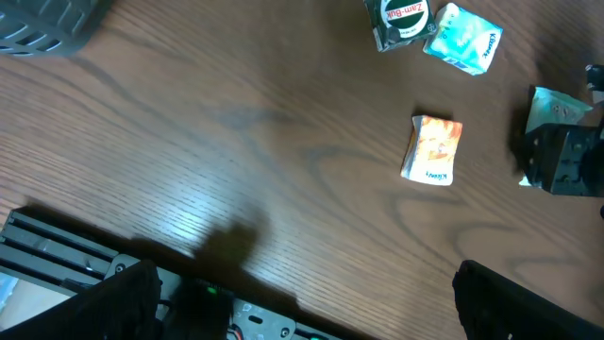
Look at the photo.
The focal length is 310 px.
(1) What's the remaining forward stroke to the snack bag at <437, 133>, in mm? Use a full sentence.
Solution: Only counting the approach direction, the snack bag at <437, 133> is forward of the fingertip plane by 250 millimetres.
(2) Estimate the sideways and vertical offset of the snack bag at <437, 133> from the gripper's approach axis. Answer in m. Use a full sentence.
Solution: To line the gripper up with the snack bag at <437, 133> in its own frame, it should move 0.147 metres right and 0.039 metres down.
